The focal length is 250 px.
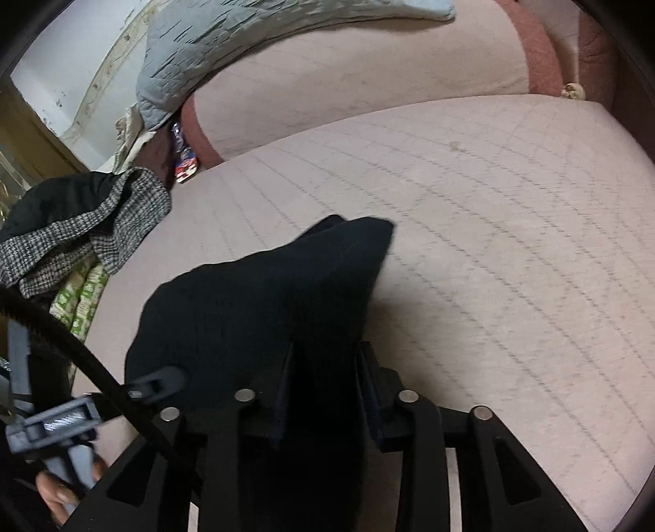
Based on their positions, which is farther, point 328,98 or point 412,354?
point 328,98

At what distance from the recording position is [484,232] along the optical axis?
0.139 metres

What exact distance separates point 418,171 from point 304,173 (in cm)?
13.1

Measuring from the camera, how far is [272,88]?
350 millimetres

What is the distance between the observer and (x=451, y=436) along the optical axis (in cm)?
6.2

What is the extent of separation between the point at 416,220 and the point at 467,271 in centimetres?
5.5

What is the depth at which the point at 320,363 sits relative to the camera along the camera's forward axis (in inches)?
4.56

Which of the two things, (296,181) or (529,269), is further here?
(296,181)

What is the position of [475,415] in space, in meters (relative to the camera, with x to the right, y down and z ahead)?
(0.050, 0.044, 0.063)

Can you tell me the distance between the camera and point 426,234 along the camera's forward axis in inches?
6.24

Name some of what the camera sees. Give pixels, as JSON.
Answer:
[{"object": "grey-blue quilted blanket", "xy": [229, 37]}, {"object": "grey houndstooth woven garment", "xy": [82, 233]}]

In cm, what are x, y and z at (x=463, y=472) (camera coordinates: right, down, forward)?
(4.4, 6.0, 5.2)

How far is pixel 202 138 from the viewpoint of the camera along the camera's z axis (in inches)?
17.49

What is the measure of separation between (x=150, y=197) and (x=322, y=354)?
1.840ft

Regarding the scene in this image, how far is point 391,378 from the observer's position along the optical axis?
0.085 metres

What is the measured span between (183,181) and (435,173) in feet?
1.788

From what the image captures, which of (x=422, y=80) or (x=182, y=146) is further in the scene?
(x=182, y=146)

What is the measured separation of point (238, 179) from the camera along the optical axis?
0.348 metres
